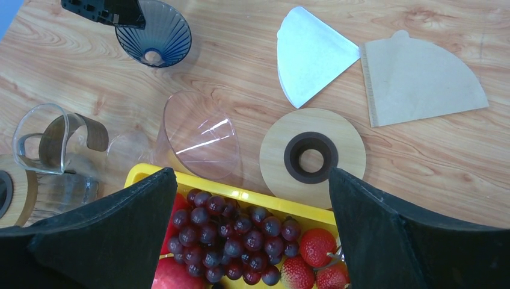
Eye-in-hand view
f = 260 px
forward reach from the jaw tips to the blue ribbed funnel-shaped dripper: 26.2 cm
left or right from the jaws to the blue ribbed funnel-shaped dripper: left
